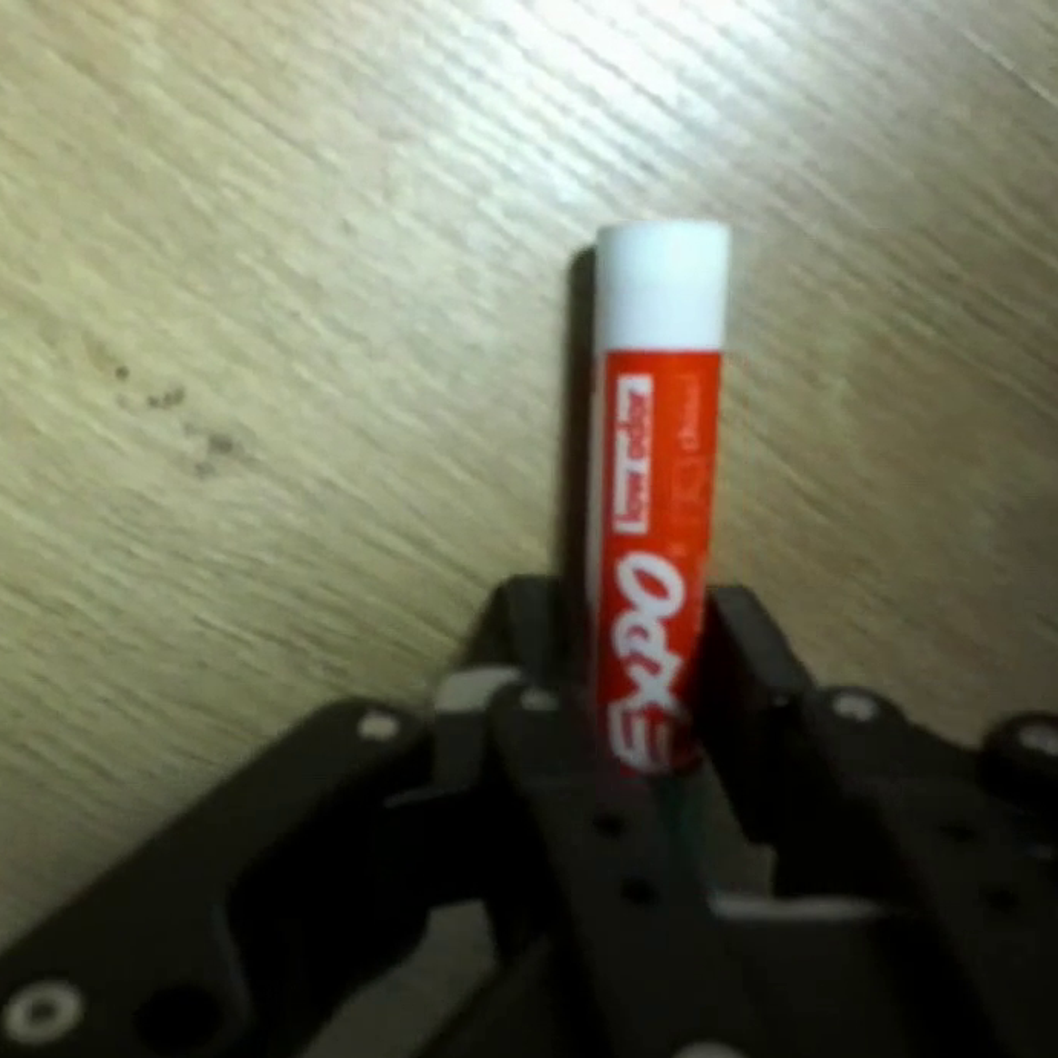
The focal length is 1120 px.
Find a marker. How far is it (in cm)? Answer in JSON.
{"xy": [662, 257], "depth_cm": 15.3}
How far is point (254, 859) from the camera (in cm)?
9.9
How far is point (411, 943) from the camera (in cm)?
12.4
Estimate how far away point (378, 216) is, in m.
0.170
